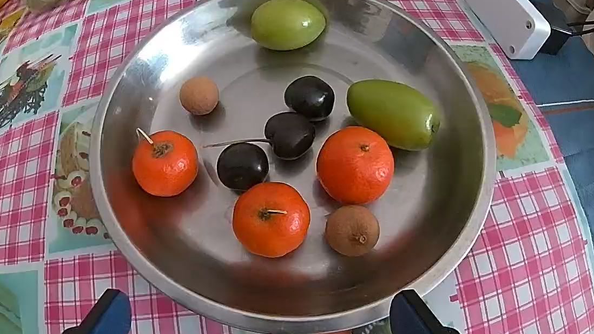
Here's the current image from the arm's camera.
(1) Tell me which is smaller in real life, the round metal tray near (432, 211) or the brown fruit near (351, 228).
Solution: brown fruit
(2) Which way sideways should the round metal tray near (432, 211) move so that it sits halfway across the photo horizontally?
Solution: left
(3) To move the brown fruit near (351, 228) onto the spot where the round metal tray near (432, 211) is, which way and how far in camera left/right, up/down and forward/back? Measure in mm. Use signs: + is right and down and forward.
Solution: 52, -7, 13
